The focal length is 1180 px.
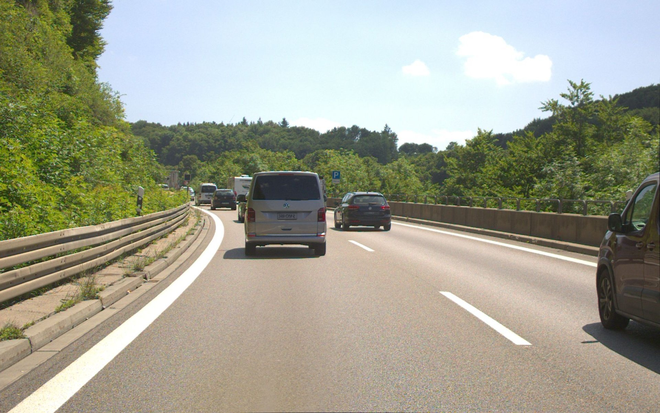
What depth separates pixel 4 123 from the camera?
17487mm

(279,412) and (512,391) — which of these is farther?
(512,391)

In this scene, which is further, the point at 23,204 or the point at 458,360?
the point at 23,204

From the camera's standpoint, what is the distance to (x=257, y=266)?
75.6 feet

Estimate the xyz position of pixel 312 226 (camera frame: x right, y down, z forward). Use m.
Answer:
(-0.34, 0.53, 25.83)

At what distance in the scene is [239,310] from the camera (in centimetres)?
1491

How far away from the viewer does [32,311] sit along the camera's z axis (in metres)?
13.1

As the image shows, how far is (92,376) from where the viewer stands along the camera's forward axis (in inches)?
378

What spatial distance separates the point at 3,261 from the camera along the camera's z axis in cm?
1264

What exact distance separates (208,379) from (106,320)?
179 inches

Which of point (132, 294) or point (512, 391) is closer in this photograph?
point (512, 391)

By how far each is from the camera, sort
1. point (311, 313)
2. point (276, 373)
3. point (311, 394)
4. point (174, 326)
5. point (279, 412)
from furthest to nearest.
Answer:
point (311, 313) → point (174, 326) → point (276, 373) → point (311, 394) → point (279, 412)

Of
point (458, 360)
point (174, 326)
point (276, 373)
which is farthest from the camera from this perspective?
point (174, 326)

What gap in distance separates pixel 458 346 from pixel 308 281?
820cm

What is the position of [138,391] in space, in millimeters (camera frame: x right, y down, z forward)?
(-1421, 1404, 8816)

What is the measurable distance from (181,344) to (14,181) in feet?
26.1

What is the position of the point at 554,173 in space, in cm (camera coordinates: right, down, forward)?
(1214, -153, 6308)

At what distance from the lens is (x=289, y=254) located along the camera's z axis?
26959mm

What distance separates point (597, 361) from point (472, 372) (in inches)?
56.8

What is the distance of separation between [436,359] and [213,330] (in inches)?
114

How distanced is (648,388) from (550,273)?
481 inches

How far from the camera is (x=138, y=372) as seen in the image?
32.2 ft

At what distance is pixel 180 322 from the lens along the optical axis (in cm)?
1346
